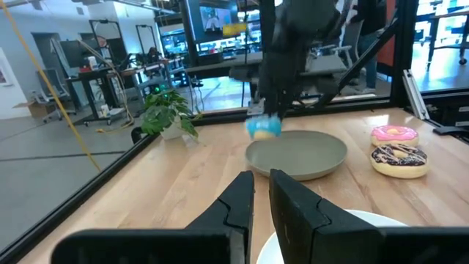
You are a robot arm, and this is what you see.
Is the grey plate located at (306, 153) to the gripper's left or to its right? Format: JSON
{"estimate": "right"}
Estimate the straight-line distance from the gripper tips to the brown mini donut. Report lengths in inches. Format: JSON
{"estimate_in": 14.6}
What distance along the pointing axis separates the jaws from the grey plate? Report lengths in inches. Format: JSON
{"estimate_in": 13.8}
